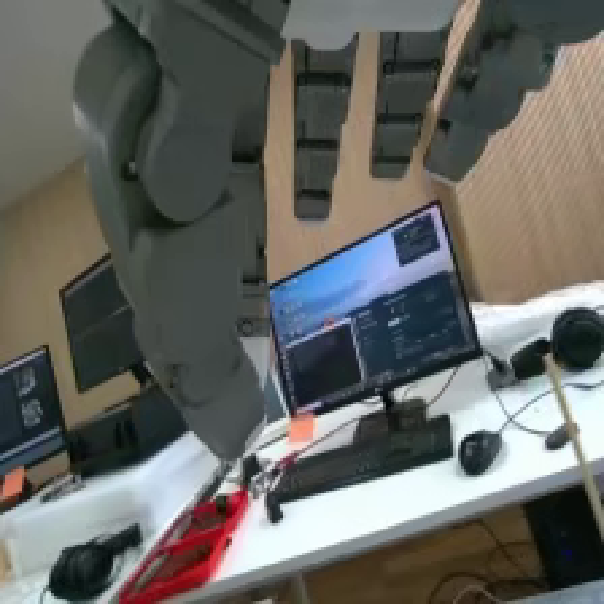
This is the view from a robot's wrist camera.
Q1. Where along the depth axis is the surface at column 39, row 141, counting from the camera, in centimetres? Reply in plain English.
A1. Measured from the camera, the surface at column 39, row 141 is 280 cm away.

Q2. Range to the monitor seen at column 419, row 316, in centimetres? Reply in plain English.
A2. The monitor seen at column 419, row 316 appears at a camera distance of 96 cm.

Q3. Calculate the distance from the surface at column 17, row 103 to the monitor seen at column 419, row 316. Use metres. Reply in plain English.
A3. The Euclidean distance from the surface at column 17, row 103 to the monitor seen at column 419, row 316 measures 3.05 m.

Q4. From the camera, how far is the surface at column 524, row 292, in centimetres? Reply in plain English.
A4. The surface at column 524, row 292 has a depth from the camera of 226 cm.

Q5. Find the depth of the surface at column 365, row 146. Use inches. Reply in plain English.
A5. The distance between the lens and the surface at column 365, row 146 is 106 in.

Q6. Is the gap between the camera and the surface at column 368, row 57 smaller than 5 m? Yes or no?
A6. yes

